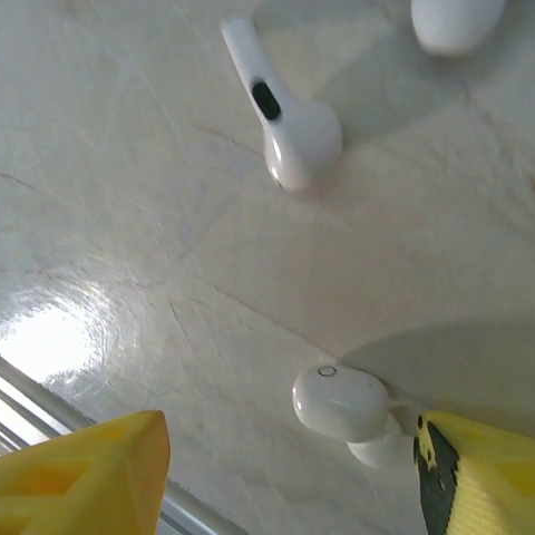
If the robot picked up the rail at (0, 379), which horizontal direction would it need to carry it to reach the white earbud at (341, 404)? right
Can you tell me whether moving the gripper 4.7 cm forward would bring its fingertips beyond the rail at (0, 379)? no
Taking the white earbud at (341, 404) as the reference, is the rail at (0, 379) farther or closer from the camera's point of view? farther
